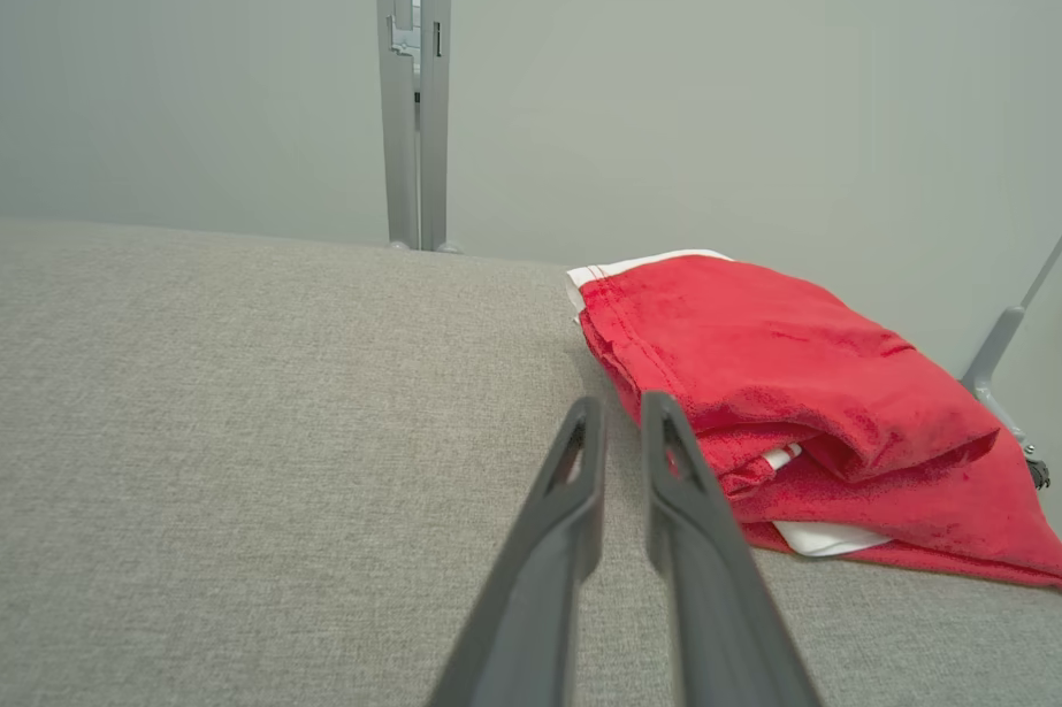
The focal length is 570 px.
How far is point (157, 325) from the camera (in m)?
0.292
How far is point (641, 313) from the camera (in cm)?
28.4
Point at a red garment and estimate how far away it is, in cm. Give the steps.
Pixel: (713, 330)
Endpoints: (612, 275), (1010, 581)
Apparent span = √((1010 − 612)² + (581 − 275)²) = 502 px
Physical span ≈ 23.9 cm
Distance = focal length × physical span ÷ apparent span = 570 × 23.9 ÷ 502 = 27.1 cm
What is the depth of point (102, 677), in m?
0.160
